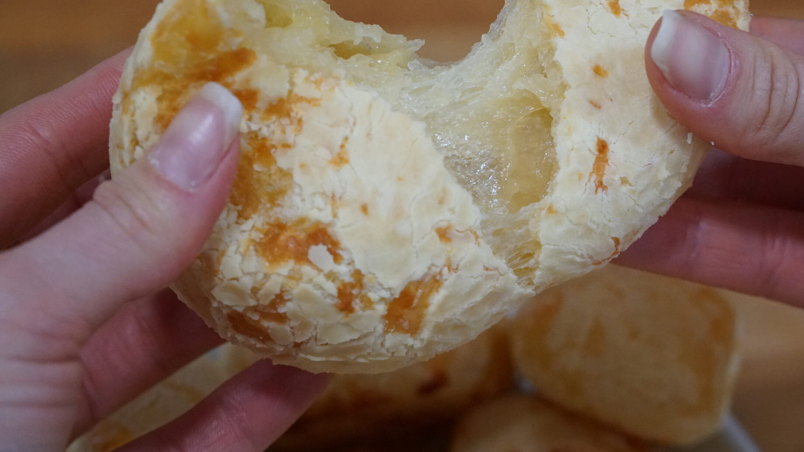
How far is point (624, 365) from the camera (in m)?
0.779
